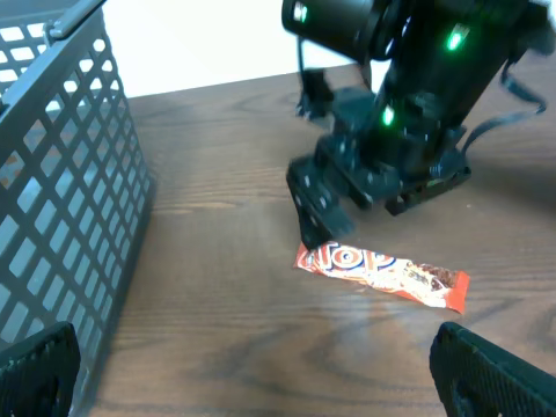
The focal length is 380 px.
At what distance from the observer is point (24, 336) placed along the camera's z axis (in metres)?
0.237

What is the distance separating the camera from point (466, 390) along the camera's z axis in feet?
0.276

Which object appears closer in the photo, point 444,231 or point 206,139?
point 444,231

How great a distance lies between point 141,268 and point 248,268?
0.134m

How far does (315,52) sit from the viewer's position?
2.370 feet

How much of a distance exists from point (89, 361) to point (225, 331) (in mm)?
132

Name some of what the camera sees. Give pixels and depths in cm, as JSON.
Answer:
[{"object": "bar", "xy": [381, 276], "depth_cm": 42.0}]

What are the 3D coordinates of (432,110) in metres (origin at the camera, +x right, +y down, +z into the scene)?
(0.090, -0.057, 0.225)

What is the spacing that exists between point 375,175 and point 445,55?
0.089m

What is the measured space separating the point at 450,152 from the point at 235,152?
36.4 cm

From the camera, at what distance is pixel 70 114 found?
0.963 ft

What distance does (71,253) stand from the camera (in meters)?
0.295

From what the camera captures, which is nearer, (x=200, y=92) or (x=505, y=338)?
(x=505, y=338)

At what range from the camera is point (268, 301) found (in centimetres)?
41.2

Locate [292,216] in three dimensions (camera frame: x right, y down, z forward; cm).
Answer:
(1.8, 1.0, 49.3)

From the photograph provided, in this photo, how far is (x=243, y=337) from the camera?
387 mm

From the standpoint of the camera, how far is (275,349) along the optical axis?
0.377m

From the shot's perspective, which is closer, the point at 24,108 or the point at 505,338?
the point at 24,108
